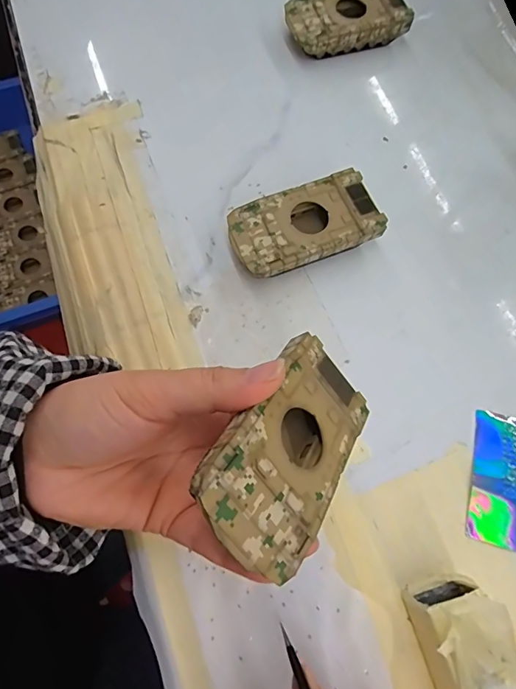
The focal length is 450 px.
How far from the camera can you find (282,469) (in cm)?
16.9

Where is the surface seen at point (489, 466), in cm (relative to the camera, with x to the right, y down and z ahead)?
(13.7, 7.2, 27.2)

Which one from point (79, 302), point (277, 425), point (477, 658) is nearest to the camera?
point (277, 425)

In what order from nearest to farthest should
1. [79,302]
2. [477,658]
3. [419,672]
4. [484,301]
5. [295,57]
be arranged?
[477,658]
[419,672]
[79,302]
[484,301]
[295,57]

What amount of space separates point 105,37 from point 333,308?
0.44 m

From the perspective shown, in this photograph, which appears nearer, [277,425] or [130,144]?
[277,425]

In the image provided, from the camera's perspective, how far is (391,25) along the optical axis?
35.4 cm

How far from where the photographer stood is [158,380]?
7.00 inches

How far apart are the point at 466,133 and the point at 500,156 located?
1.25 inches

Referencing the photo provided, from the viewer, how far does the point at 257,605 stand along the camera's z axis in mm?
240

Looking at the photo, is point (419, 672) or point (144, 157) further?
point (144, 157)

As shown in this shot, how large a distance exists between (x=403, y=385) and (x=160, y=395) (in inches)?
6.72

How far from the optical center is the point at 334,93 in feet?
1.17

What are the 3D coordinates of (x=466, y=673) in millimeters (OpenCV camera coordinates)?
(94, 149, 209)

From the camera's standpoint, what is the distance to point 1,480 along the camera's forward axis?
0.17 m

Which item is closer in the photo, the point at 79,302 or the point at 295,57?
the point at 79,302

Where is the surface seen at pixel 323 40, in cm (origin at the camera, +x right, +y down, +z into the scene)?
(5.1, -23.7, 34.4)

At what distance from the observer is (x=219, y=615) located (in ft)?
0.78

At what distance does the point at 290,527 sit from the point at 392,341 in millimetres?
166

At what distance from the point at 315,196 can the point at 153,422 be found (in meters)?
0.19

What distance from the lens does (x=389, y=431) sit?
10.83 inches

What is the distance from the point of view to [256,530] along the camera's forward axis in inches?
6.11

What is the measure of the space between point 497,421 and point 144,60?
0.55 m
